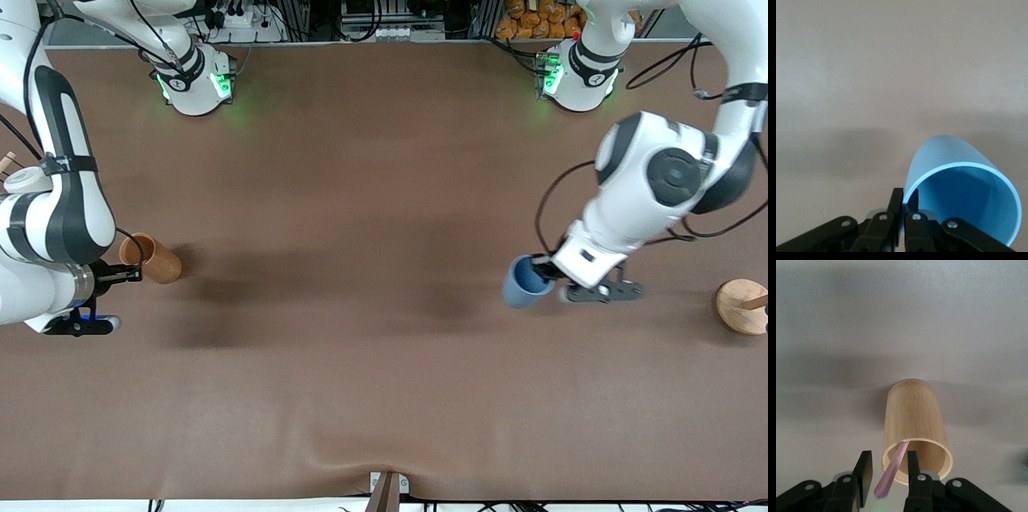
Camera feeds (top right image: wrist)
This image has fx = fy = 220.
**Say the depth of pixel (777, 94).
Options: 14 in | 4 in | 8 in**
14 in

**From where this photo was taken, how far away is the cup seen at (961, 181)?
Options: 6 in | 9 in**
9 in

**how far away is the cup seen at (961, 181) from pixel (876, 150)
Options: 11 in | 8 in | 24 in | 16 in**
8 in

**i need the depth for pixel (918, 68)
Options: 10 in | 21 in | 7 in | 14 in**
14 in

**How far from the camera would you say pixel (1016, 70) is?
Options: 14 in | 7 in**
14 in

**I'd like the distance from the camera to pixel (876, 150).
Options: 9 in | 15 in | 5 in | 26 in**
15 in

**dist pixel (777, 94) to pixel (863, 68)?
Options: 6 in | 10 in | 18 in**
6 in

